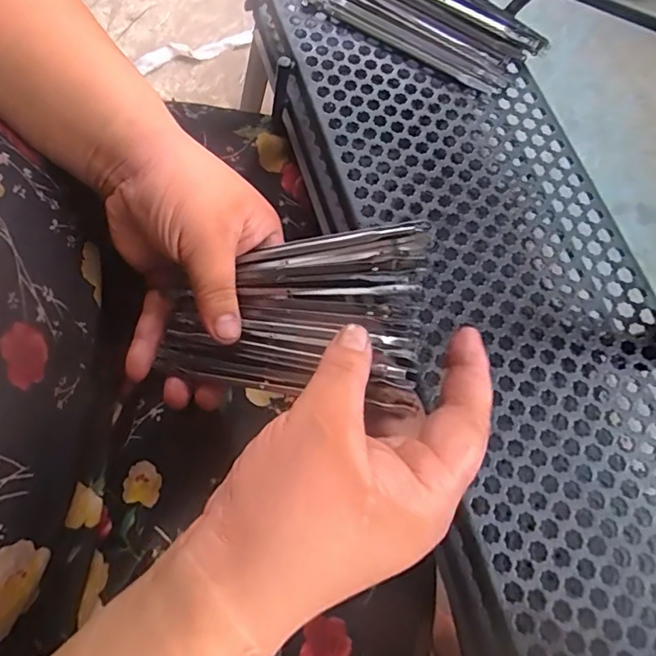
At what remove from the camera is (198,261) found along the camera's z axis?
25.1 centimetres

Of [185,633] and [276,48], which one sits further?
[276,48]

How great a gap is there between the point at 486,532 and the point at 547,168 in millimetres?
202

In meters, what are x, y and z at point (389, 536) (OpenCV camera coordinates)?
(0.019, 0.070, 0.202)

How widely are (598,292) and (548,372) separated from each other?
5.7 cm

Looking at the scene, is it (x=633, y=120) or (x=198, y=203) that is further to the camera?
(x=633, y=120)

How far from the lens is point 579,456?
288 millimetres

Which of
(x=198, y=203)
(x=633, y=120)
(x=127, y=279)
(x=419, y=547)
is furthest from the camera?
(x=633, y=120)

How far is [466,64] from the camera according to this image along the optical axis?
1.066ft

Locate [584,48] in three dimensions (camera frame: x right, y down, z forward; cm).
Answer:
(20.9, -23.3, 44.0)

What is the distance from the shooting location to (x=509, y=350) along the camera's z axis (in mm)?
294

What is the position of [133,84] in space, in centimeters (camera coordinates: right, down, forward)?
(-10.6, -13.3, 25.9)

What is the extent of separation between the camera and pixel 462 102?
1.058ft

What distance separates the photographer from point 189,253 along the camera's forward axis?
25.0cm

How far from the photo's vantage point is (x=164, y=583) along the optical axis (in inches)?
7.84

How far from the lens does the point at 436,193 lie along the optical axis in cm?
30.7

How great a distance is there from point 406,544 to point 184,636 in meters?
0.081

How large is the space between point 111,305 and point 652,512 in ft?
0.983

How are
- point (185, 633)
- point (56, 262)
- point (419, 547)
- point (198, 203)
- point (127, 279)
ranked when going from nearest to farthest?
point (185, 633) → point (419, 547) → point (198, 203) → point (56, 262) → point (127, 279)

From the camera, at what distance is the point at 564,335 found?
30.1cm

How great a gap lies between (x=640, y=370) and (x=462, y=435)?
134 mm

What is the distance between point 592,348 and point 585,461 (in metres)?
0.056
